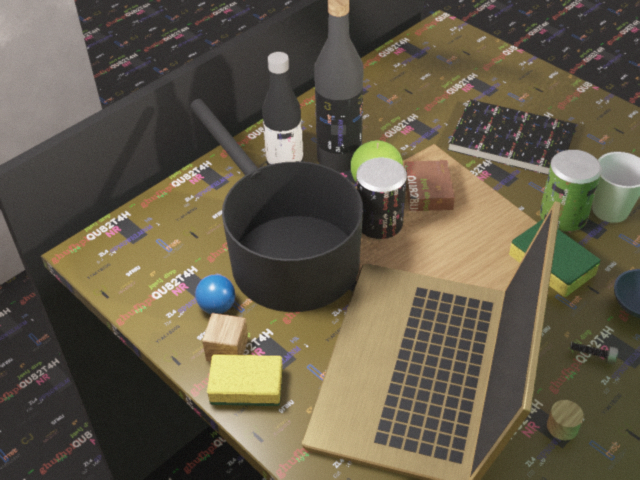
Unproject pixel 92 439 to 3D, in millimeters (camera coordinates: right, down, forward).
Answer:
(-547, 479, 2080)

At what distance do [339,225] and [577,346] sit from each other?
39.9 cm

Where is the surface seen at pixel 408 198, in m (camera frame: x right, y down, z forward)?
(0.142, -0.066, 1.387)

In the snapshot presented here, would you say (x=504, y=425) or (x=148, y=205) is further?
(x=148, y=205)

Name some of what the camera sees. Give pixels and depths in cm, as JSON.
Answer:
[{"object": "can", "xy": [571, 188], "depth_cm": 127.4}, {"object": "bottle", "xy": [338, 93], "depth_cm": 132.9}]

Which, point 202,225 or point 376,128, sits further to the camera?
point 376,128

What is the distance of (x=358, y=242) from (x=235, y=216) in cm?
19.4

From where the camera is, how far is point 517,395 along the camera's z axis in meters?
0.941

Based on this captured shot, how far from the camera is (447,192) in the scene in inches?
53.83

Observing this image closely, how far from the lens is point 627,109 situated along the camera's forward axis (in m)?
1.546

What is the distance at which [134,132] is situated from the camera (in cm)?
141.0

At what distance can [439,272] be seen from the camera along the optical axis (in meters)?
1.292

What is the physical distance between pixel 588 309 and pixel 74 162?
2.645ft

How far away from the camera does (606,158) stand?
52.66 inches

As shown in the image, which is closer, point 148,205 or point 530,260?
point 530,260

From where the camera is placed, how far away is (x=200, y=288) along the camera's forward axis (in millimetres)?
1216

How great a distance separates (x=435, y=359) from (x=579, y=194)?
34.2 cm

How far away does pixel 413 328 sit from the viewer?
1207 millimetres
